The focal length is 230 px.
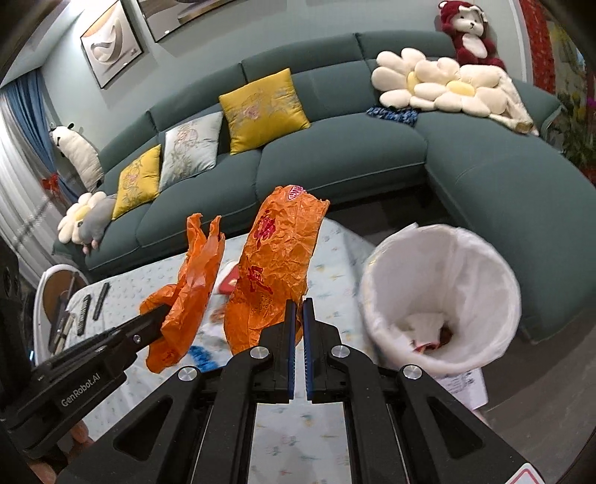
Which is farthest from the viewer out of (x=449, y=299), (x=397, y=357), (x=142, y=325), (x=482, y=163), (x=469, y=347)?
(x=482, y=163)

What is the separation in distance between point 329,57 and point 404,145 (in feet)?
2.582

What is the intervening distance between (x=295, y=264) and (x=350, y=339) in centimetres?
23.0

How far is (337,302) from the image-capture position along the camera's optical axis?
0.354 metres

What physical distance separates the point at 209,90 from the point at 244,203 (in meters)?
0.887

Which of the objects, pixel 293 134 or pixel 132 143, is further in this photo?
pixel 132 143

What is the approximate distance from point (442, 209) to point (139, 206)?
1657 mm

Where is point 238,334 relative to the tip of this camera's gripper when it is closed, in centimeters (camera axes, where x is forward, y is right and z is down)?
(1.6, -4.2, 2.0)

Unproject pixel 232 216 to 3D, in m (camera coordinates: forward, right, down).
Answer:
(0.907, -0.269, -0.138)

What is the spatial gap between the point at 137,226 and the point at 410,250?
1241 mm

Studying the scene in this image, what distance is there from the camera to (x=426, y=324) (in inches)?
17.66

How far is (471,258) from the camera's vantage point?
32.3 cm

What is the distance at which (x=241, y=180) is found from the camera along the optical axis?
0.896 metres

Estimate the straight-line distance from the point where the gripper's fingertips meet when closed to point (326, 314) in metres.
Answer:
0.229

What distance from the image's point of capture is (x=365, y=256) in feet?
1.561

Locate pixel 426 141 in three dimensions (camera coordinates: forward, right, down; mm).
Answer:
(728, 493, -424)

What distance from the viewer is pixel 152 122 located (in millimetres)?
1184

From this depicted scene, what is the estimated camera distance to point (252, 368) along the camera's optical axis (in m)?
0.070

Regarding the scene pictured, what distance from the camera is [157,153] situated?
119.4 centimetres

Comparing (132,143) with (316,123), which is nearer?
(316,123)

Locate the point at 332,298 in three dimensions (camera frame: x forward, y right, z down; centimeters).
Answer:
(36.1, 5.3, 7.6)

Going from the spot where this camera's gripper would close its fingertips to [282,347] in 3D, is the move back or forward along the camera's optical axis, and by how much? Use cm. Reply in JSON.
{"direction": "back", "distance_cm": 4.5}

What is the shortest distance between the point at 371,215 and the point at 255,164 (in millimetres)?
594

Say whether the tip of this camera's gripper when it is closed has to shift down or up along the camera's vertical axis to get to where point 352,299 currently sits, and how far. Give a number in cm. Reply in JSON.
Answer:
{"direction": "down", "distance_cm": 3.9}

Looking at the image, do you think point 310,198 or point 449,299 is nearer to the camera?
point 310,198

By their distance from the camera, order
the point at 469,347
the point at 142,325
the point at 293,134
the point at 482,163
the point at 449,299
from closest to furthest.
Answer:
the point at 142,325
the point at 469,347
the point at 449,299
the point at 482,163
the point at 293,134

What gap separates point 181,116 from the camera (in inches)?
46.01
